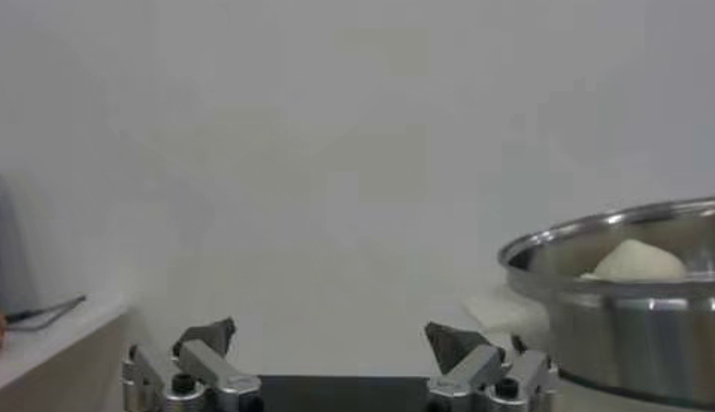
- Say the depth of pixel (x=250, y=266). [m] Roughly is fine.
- It's about 0.72 m away.
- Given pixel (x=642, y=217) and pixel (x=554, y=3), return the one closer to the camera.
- I'd say pixel (x=642, y=217).
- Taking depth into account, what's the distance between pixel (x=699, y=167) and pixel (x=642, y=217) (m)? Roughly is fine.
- It's about 0.26 m.
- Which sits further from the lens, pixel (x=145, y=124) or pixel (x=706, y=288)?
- Pixel (x=145, y=124), it's more distant.
